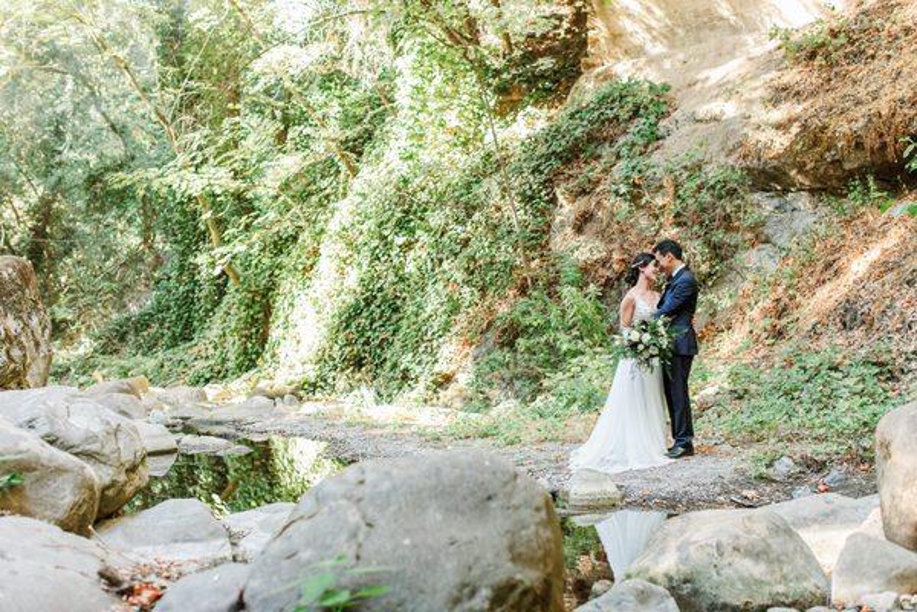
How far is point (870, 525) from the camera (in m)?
4.836
